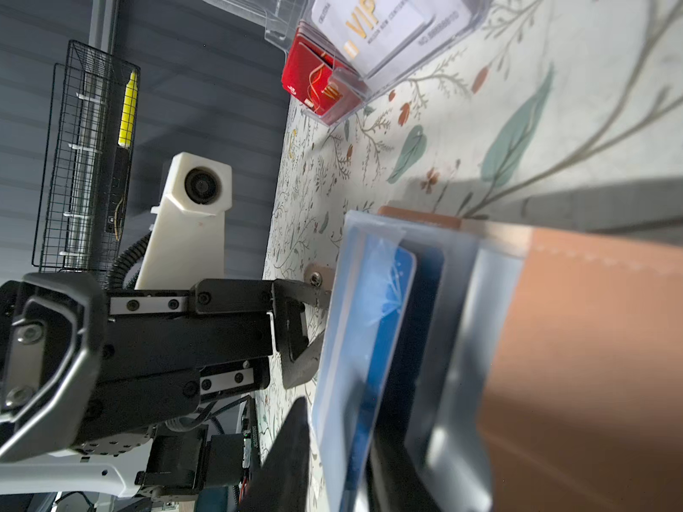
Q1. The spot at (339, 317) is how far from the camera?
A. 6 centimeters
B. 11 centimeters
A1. B

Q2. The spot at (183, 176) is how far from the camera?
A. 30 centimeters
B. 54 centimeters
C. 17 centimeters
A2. C

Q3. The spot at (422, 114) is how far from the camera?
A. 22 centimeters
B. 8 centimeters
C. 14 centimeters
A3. C

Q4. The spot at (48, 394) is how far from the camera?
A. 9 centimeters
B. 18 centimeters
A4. A

